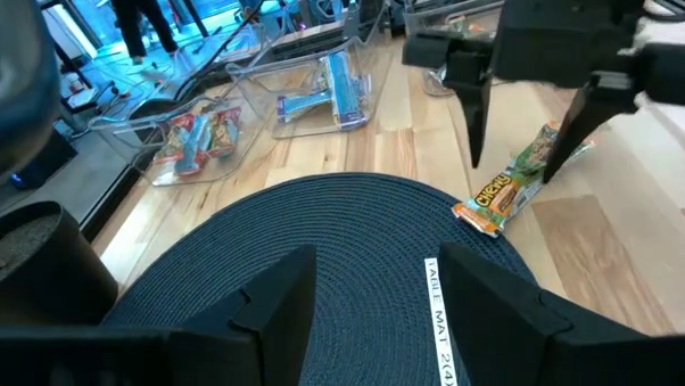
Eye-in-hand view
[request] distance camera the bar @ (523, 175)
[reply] The camera is 11.5 inches from the bar @ (523, 175).
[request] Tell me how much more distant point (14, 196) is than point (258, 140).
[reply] About 89.0 inches.
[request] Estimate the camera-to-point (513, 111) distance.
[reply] I'd estimate 15.3 inches.
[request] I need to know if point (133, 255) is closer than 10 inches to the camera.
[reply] Nope
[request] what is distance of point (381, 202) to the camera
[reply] 13.6 inches.
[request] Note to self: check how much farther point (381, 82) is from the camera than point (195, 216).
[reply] About 3.9 inches further away.
